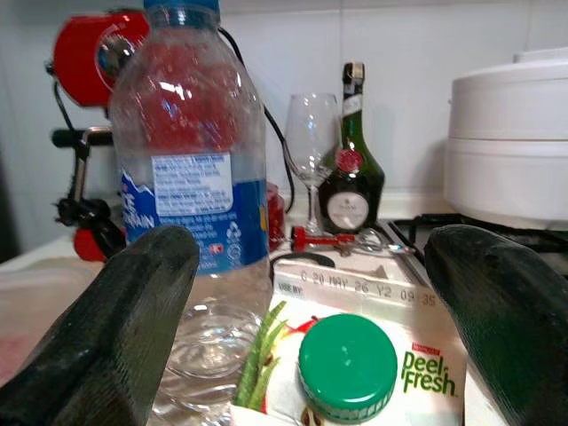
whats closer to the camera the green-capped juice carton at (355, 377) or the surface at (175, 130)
green-capped juice carton at (355, 377)

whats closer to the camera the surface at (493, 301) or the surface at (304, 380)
surface at (493, 301)

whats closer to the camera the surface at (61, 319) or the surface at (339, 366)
surface at (61, 319)

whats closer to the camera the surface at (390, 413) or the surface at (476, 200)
surface at (390, 413)

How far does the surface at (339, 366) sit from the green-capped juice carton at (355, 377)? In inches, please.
0.2

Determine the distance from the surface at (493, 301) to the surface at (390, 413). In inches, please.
1.8

